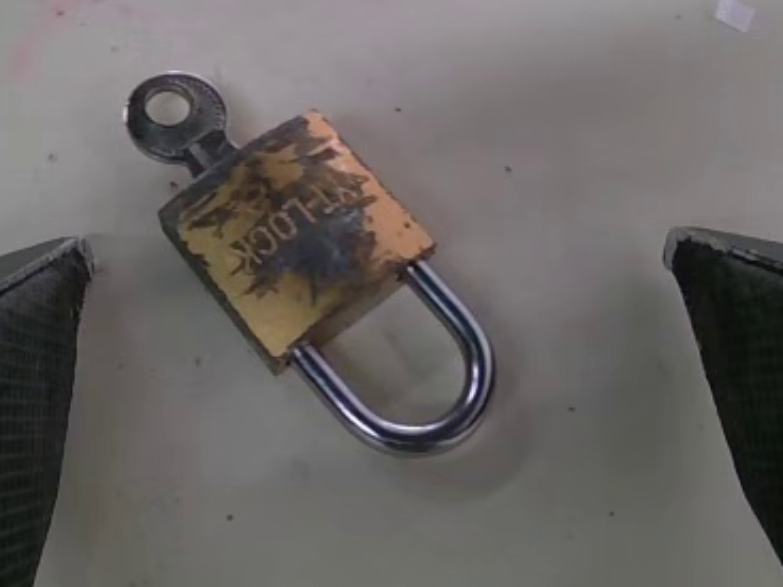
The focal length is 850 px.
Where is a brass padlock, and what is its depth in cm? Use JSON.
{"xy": [284, 223], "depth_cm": 9.9}
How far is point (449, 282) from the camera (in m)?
0.107
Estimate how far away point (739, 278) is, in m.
0.086
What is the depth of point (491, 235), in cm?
11.0
